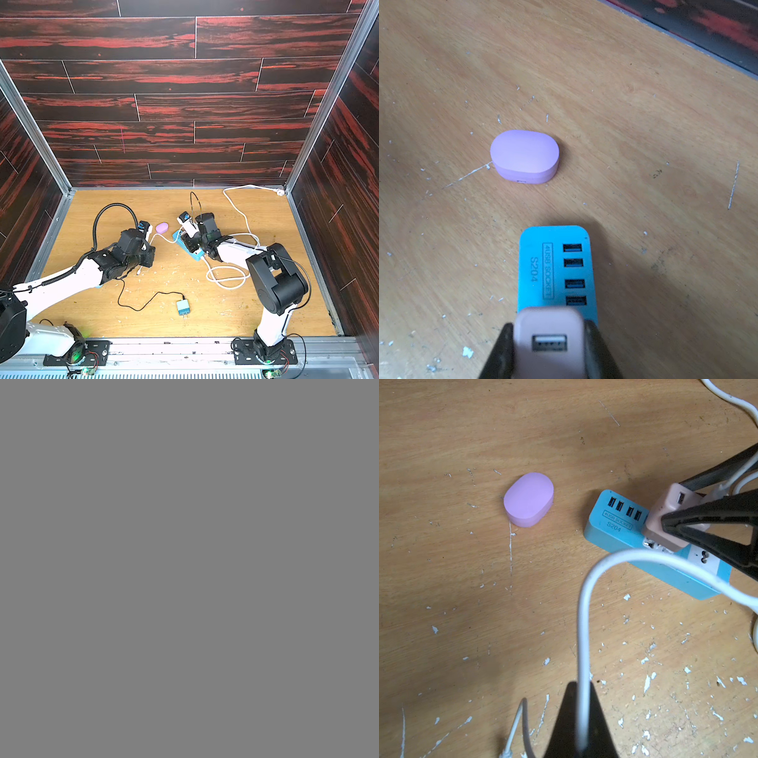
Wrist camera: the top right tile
(1) Could a parallel gripper set to 3 centimetres close around the lilac oval case at pixel (524,156)? Answer yes or no.
Solution: No.
(2) When you look at this photo, can you tell me which of the two, the blue power strip at pixel (531,270) or the pink USB charger at pixel (548,320), is positioned farther away from the camera that took it?
Solution: The blue power strip.
